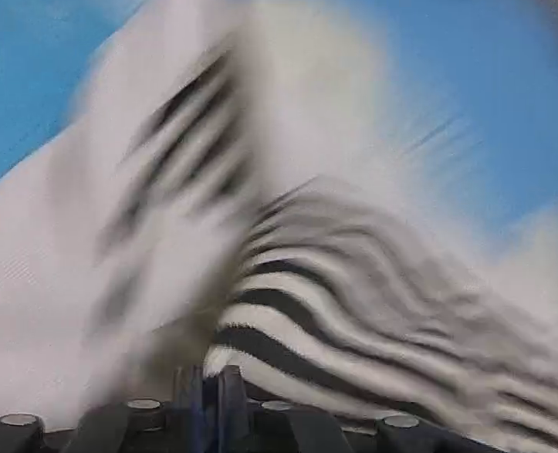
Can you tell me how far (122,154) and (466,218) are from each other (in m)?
0.272

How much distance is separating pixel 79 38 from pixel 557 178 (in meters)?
0.516

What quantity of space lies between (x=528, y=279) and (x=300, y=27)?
0.270 metres

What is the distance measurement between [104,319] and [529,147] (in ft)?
1.594

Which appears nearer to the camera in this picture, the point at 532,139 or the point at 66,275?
the point at 66,275

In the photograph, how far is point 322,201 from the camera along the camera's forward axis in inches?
11.43

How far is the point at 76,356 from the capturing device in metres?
0.188

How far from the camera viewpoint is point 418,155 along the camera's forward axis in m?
0.393

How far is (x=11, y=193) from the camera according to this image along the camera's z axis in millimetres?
195

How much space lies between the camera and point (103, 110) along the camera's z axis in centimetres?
23.0

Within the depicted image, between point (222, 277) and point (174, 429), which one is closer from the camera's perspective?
point (174, 429)

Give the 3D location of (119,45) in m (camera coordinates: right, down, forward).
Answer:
(-0.073, -0.085, 0.248)

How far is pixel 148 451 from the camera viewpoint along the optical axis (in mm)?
92

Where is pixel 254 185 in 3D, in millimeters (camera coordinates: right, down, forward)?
(-11, -19, 266)

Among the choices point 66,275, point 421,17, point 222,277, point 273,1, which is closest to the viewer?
point 66,275

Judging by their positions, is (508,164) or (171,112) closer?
(171,112)

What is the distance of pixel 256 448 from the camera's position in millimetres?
97

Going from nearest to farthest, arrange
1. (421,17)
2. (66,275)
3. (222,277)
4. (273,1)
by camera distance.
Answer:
(66,275) → (222,277) → (273,1) → (421,17)

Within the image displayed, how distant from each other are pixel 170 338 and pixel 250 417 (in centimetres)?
11.3

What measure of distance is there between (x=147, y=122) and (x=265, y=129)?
69 millimetres

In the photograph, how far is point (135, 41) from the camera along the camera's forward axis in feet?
0.834

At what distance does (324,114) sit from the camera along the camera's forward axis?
0.330 m

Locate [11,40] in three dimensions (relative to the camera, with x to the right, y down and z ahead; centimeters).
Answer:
(-11.3, -8.1, 21.6)
